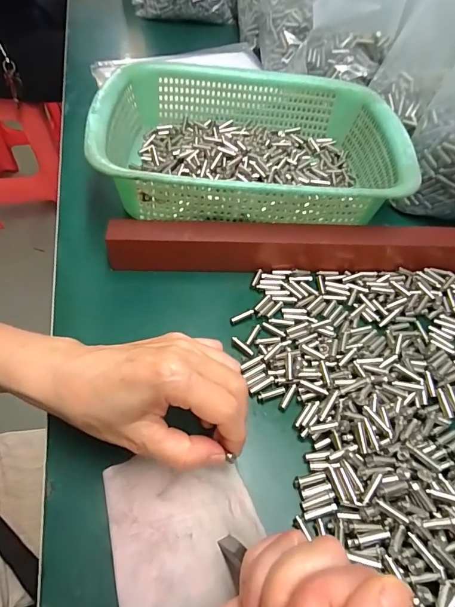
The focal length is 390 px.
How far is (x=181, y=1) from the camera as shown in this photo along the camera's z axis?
696mm

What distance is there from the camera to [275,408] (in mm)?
277

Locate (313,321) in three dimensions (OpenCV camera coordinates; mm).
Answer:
(72, 15, 321)

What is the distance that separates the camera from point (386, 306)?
1.103 feet

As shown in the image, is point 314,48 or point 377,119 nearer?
point 377,119

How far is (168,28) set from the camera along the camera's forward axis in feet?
2.463

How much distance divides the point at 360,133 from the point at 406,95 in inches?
2.33

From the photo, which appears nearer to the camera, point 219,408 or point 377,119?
point 219,408

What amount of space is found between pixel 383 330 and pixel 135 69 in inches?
15.02

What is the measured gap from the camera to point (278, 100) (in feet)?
1.514

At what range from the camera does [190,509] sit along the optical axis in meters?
0.230

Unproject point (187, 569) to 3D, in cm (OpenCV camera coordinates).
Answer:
(-2.2, 14.7, 21.3)

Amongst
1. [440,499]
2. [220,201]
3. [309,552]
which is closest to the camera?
[309,552]

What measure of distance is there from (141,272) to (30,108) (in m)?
1.126

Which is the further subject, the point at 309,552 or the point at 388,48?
the point at 388,48

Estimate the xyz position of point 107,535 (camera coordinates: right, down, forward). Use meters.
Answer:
(-0.068, 0.132, 0.219)

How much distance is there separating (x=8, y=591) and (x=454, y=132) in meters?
0.585

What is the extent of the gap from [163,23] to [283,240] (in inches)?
25.90

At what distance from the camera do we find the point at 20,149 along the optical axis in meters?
1.616

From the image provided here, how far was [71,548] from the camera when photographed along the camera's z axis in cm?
21.8

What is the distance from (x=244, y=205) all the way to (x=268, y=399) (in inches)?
6.68

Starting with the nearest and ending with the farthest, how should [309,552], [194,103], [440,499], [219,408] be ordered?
[309,552] → [219,408] → [440,499] → [194,103]

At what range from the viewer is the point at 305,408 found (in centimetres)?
27.0
